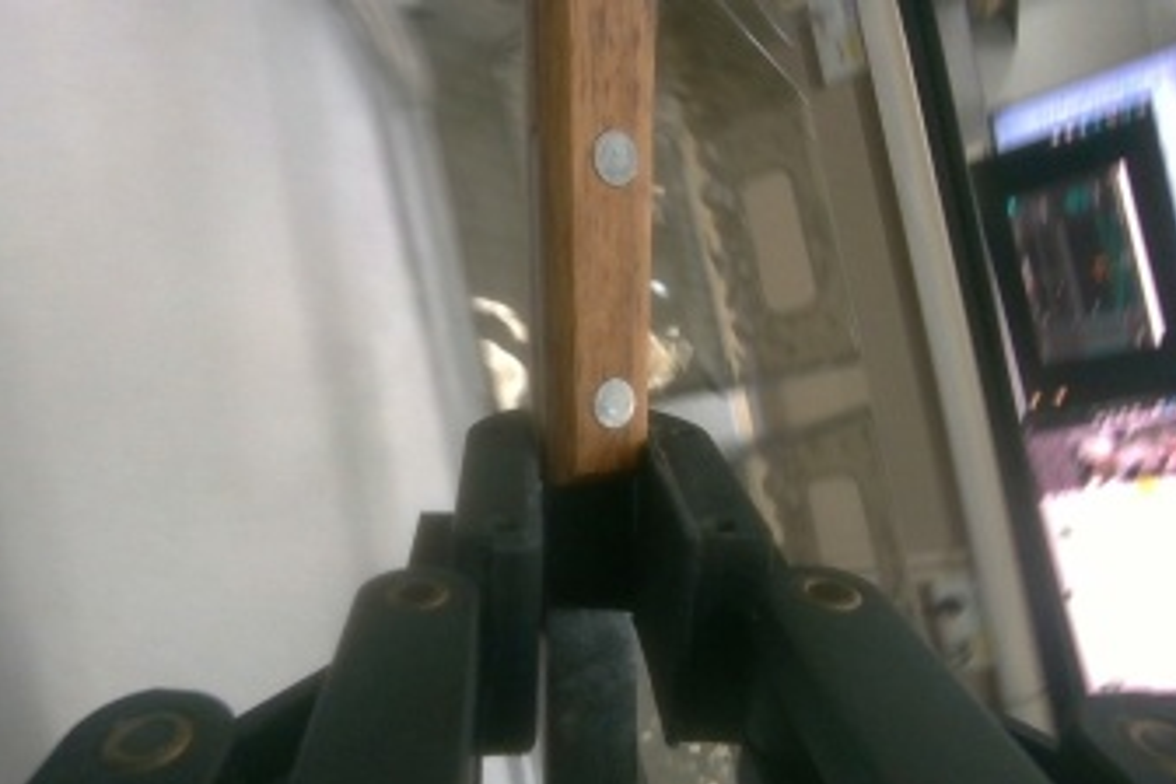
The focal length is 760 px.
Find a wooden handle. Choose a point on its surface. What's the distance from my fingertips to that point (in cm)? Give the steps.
Where the fingertips would meet: at (573, 464), depth ≈ 11.2 cm
Wooden handle: at (600, 341), depth ≈ 8.9 cm
Forward = object depth - fingertip depth = 8.9 - 11.2 = -2.3 cm
Right of the fingertips ≈ 0.1 cm
Down from the fingertips ≈ -1.6 cm
Distance = √(forward² + right² + down²) = √((-2.3)² + 0.1² + (-1.6)²) = 2.8 cm
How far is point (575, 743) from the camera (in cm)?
8.8
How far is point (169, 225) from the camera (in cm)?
16.7
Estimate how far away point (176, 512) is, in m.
0.16
